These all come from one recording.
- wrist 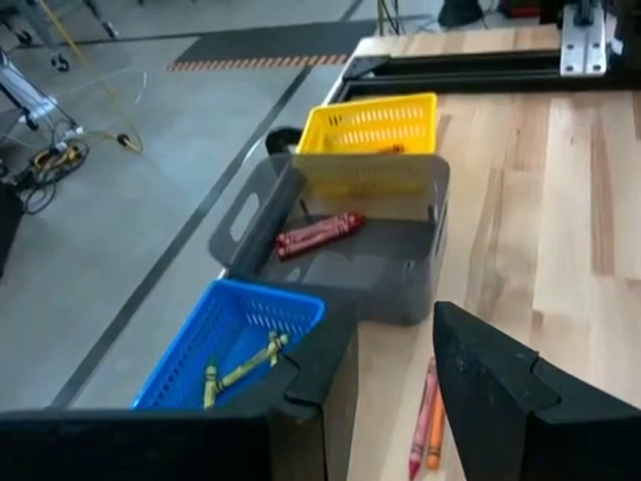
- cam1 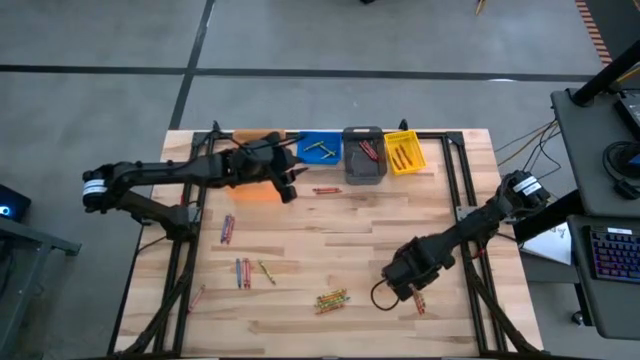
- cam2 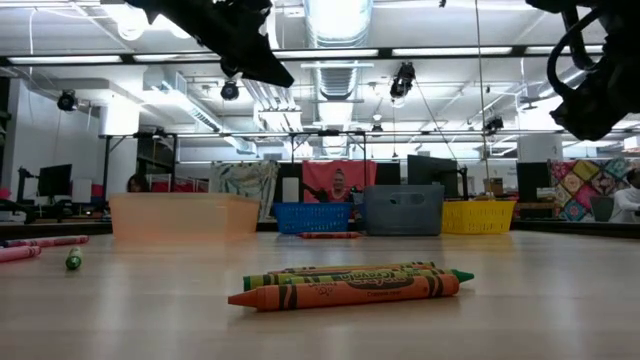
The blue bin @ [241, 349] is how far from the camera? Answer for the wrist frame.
39.8 centimetres

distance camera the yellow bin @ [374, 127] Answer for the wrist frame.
53.4 centimetres

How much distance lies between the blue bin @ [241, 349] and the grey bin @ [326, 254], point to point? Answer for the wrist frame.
12.5 centimetres

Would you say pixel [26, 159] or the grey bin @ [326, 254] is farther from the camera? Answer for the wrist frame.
Pixel [26, 159]

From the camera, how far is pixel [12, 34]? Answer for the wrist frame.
411.3 centimetres

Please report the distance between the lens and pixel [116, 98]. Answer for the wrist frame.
301.8 centimetres

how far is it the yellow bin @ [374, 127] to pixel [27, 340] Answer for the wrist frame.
175.1 centimetres

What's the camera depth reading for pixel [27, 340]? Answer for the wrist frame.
172.5 centimetres

